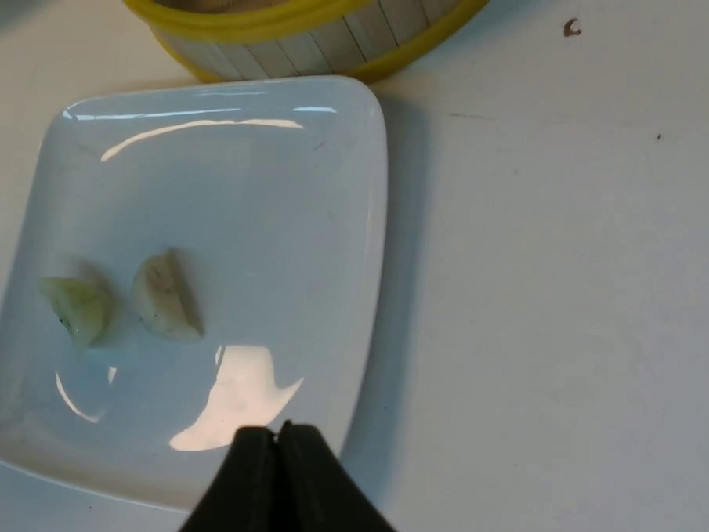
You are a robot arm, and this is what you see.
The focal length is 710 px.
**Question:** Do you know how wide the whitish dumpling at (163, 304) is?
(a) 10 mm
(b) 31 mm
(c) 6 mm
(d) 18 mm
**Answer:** b

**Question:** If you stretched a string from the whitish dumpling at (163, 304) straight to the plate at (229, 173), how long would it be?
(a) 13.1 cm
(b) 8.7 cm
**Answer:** b

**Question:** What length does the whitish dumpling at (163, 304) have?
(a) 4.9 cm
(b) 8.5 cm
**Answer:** a

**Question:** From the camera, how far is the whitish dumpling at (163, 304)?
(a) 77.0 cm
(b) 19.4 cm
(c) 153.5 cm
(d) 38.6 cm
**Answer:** d

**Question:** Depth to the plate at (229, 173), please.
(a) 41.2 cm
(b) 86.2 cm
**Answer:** a

